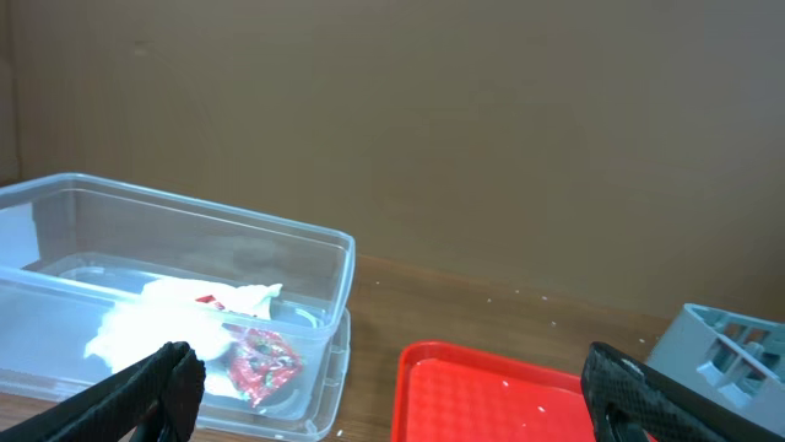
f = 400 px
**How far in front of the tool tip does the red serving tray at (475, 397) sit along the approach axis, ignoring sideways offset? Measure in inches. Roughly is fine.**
8 in

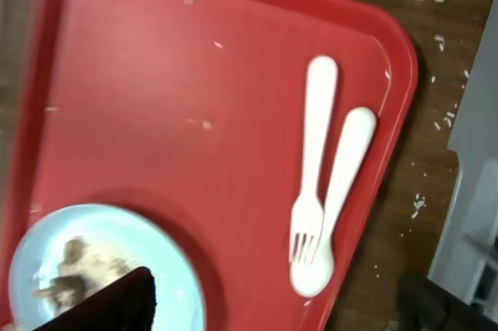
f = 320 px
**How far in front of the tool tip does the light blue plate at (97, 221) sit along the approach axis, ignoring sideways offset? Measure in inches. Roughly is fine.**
7 in

